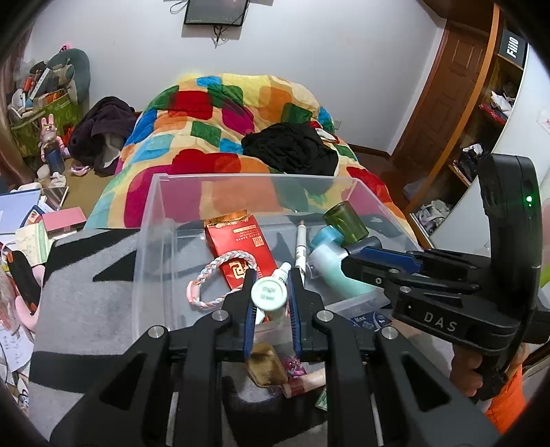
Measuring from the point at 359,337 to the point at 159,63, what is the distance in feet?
5.712

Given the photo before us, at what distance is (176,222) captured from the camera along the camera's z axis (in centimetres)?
22.8

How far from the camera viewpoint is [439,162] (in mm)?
1039

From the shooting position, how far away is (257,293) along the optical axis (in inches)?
3.85

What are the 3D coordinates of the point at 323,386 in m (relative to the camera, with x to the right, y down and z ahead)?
(0.041, 0.140, 0.136)

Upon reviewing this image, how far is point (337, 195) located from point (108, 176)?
2.630ft

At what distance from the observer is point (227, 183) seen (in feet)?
0.708

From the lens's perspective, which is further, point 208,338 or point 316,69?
point 316,69

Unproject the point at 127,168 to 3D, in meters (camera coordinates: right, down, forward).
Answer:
(-0.369, -0.134, 0.419)

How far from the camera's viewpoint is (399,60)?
1318mm

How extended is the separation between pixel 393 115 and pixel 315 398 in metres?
2.508

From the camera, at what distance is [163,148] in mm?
476

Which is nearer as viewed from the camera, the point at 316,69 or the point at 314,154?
the point at 314,154

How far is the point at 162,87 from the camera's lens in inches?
46.20

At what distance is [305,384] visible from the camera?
126mm

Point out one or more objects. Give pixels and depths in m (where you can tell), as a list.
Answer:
- beige tube (306, 381): 0.128 m
- pale green tube (268, 294): 0.098 m
- clear plastic bin (151, 219)
- mint green bottle (335, 268): 0.203 m
- colourful quilt (213, 120): 0.622 m
- red packet (237, 247): 0.207 m

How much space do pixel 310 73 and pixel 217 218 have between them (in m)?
1.722
